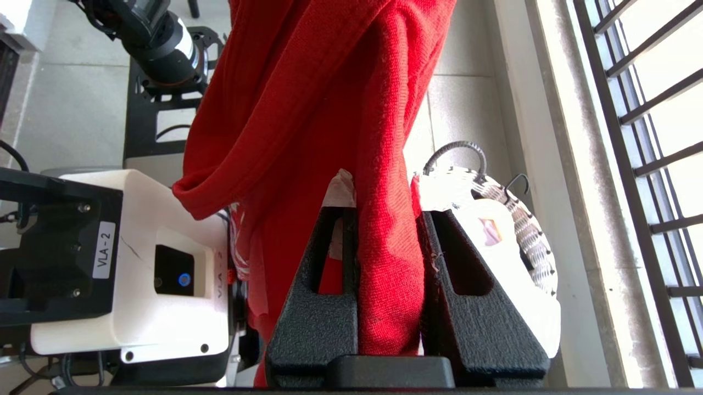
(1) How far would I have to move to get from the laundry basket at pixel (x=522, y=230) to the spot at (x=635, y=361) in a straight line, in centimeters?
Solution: 34.4
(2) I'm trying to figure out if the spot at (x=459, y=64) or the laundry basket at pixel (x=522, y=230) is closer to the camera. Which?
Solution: laundry basket at pixel (x=522, y=230)
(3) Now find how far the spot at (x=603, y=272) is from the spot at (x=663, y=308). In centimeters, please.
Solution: 11.6
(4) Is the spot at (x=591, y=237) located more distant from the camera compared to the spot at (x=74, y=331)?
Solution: yes
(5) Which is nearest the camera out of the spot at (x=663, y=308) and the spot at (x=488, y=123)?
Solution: spot at (x=663, y=308)
